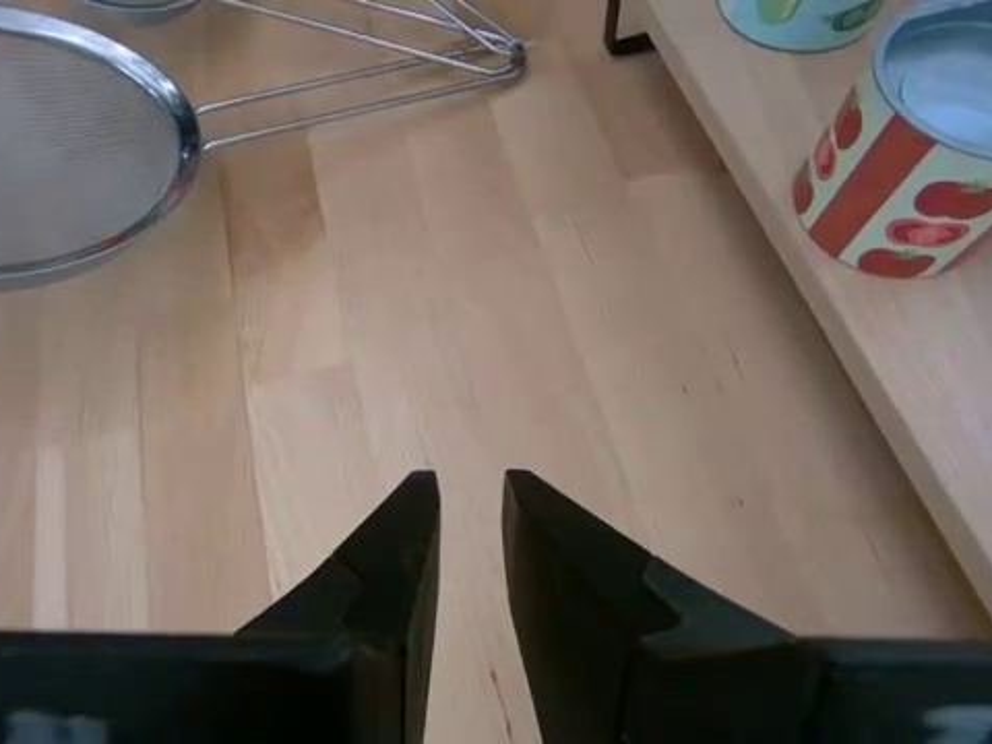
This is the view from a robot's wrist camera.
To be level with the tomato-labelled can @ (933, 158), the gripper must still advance 9.7 cm.
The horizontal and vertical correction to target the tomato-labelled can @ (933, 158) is 13.6 cm right and 5.0 cm up.
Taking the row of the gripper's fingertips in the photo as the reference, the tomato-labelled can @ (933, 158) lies above it.
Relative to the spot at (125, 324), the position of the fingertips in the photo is lower.
